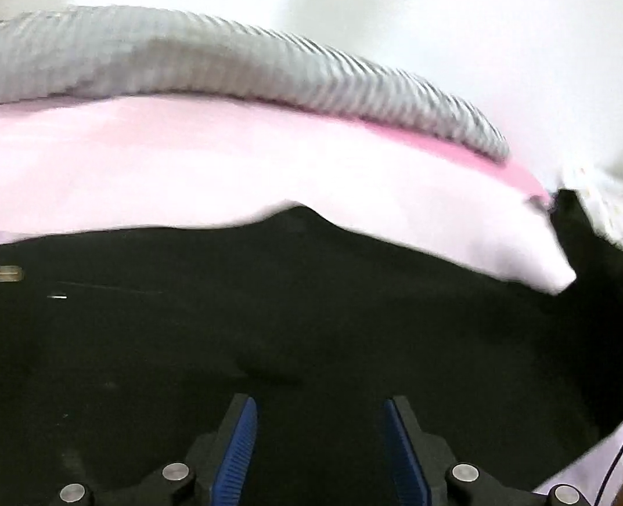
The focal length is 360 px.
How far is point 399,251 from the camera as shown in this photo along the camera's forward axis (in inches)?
11.11

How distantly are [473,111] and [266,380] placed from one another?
1.847 feet

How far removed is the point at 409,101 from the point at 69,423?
0.52 m

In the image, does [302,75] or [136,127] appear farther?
[302,75]

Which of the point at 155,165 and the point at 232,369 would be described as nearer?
the point at 232,369

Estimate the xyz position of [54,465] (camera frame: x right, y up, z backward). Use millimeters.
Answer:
(-118, -89, -109)

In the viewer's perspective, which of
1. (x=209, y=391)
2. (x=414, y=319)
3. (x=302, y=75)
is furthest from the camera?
(x=302, y=75)

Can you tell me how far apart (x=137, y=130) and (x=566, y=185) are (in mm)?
1002

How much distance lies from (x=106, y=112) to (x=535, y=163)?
939 mm

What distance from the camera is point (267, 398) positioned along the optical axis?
17.5cm

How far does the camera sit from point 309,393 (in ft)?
0.61

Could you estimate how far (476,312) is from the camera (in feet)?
0.87

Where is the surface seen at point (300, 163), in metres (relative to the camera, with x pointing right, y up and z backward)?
(-0.011, 0.087, -0.340)

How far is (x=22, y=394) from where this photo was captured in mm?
122

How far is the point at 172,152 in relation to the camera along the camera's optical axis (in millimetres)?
288

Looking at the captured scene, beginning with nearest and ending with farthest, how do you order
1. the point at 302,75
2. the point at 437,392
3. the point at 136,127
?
the point at 437,392
the point at 136,127
the point at 302,75

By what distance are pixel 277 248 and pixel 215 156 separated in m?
0.13

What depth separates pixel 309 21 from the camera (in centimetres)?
46.5

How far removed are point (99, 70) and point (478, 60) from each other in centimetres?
61.9

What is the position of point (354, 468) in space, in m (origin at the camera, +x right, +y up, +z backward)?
(0.023, -0.112, -0.163)

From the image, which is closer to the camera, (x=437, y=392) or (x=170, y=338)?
(x=170, y=338)

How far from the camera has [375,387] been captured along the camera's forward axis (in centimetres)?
20.0

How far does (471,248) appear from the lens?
0.36 metres
